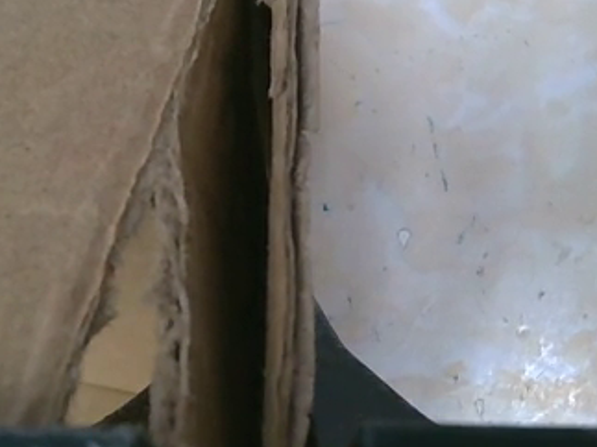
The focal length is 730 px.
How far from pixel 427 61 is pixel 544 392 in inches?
4.27

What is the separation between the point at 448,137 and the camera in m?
0.229

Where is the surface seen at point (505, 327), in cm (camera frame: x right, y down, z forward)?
(6.3, 3.2, 22.3)

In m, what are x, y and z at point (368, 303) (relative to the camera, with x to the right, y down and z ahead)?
(0.022, 0.025, 0.229)

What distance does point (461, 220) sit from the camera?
0.227 meters

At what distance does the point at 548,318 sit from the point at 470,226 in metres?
0.036

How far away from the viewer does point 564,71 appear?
0.742 feet

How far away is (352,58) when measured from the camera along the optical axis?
0.235 meters

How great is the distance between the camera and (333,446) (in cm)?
7.2

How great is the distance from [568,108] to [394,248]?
0.227ft

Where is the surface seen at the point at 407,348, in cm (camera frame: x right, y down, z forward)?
(3.4, 3.9, 22.6)

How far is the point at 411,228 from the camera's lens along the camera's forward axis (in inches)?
9.00

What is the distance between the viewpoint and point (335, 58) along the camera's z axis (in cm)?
23.6

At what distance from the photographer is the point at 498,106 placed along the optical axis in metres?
0.228

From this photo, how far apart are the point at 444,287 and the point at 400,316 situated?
0.017 meters

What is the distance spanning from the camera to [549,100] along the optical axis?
226mm

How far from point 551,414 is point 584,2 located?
0.419ft
